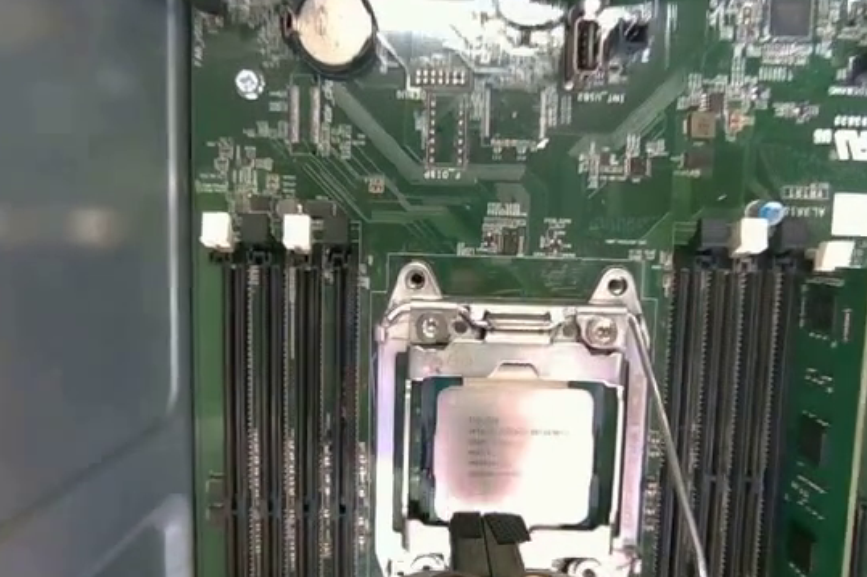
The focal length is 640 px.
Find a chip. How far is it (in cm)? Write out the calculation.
Pixel: (790, 7)
Edges: (769, 15), (811, 15)
Size in pixels = 811 − 769 = 42 px
True size ≈ 1.1 cm
Depth = focal length × true size ÷ size in pixels = 640 × 1.1 ÷ 42 = 16.8 cm
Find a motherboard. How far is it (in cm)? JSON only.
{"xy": [525, 174], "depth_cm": 17.7}
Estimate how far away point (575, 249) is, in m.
0.178
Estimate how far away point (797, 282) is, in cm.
17.2
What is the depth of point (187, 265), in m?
0.178
